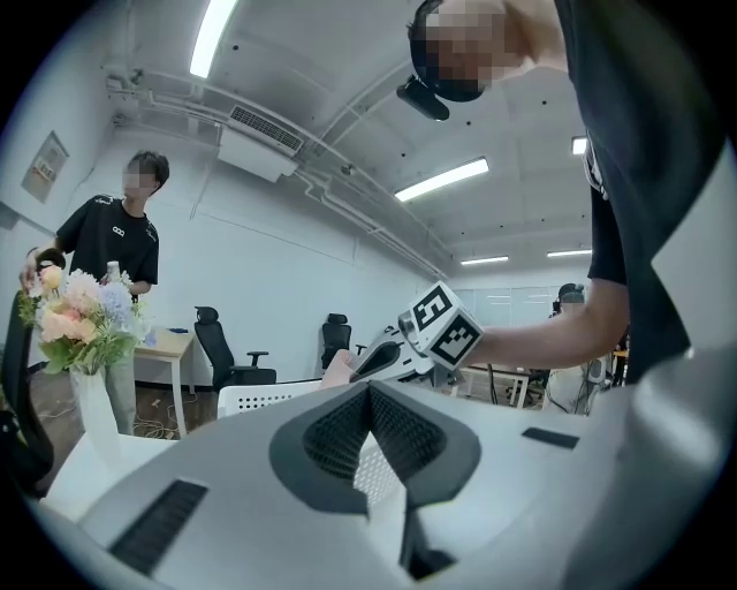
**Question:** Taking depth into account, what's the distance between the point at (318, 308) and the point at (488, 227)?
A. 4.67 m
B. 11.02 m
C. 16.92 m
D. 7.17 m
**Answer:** A

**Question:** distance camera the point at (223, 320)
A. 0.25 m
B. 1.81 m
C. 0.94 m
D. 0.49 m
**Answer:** B

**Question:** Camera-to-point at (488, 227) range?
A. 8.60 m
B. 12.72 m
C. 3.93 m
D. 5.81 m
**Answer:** C

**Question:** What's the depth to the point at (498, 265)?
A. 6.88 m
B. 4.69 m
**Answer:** B

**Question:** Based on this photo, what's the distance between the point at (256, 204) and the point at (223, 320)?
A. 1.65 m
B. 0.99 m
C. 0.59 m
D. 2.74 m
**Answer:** A

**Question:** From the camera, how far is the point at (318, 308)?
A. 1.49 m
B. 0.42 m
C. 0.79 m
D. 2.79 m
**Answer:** D

